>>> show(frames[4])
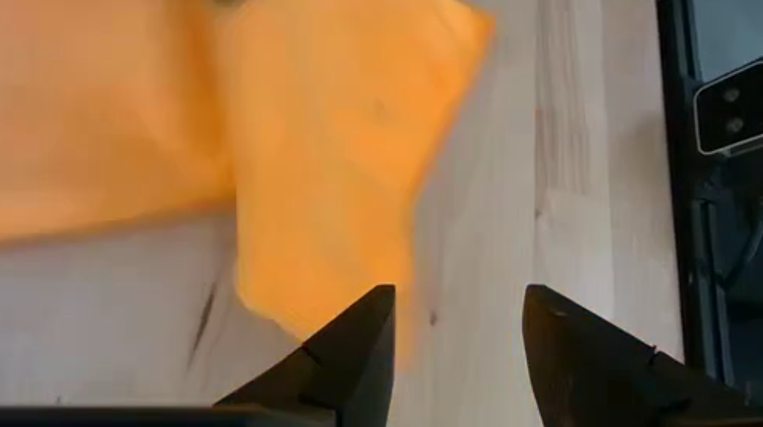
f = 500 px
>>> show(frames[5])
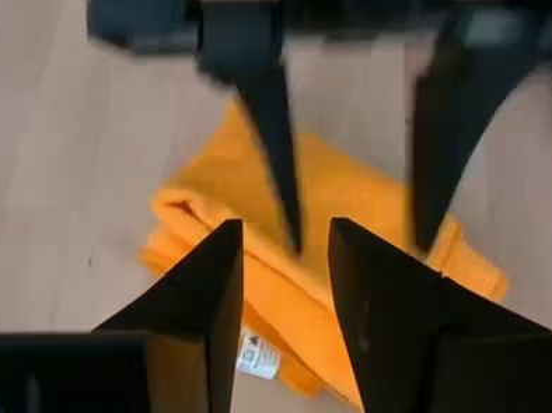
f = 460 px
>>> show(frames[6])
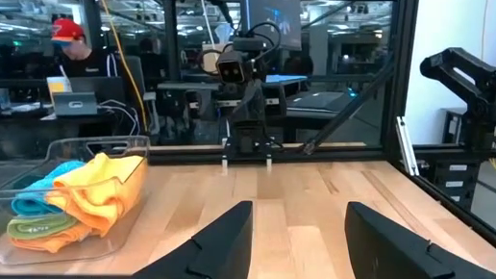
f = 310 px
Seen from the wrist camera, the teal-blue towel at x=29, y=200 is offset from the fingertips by 31 centimetres left.
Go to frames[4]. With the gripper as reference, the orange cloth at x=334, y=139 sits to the left.
